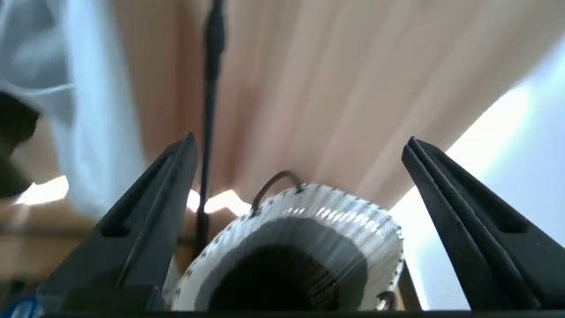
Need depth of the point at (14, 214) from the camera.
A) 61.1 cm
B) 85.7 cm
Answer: B)
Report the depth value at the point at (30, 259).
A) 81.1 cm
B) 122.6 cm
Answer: A)
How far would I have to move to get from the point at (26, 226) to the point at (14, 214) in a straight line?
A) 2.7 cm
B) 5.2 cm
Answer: B)
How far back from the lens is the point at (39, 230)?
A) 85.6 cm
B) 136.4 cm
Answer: A)
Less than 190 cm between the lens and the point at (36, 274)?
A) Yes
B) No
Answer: A)
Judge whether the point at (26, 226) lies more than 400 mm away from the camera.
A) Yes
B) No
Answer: A)
